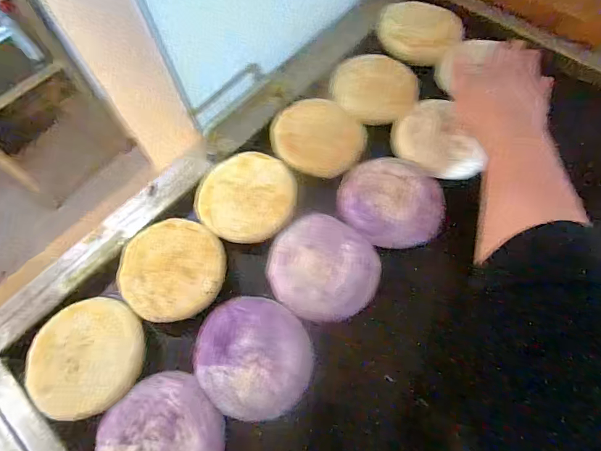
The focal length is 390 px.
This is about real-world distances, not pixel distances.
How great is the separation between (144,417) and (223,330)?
0.095m

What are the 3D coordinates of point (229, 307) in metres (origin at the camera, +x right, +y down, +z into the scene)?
(-0.066, 0.077, 0.365)

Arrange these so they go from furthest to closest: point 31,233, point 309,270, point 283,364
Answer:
point 31,233 → point 309,270 → point 283,364

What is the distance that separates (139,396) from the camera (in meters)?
0.338

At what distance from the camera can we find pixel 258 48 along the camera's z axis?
48.5 centimetres

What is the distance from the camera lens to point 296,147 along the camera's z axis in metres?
0.430

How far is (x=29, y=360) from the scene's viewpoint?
35.2cm

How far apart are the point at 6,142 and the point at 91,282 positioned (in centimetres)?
121.1

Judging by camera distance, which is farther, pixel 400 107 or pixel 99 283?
pixel 400 107

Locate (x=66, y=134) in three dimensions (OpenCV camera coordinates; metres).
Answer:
(-0.868, -0.336, 1.441)

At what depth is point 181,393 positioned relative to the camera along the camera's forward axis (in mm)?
339

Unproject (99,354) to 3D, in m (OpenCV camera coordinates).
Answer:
(-0.182, 0.116, 0.349)

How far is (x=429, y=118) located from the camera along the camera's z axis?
1.471 ft

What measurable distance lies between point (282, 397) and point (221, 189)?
0.217m

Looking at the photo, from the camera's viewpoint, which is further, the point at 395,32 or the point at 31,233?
the point at 31,233

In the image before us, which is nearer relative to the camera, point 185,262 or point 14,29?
point 185,262

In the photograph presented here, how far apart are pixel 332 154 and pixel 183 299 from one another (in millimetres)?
219

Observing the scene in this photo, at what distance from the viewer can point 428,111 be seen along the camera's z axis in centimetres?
45.3

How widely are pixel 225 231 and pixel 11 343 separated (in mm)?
223

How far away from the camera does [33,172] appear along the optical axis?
4.561 feet

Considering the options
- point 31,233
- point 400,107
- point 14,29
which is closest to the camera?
point 400,107

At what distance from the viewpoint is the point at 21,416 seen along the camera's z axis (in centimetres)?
34.0

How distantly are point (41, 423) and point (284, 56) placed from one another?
1.601ft
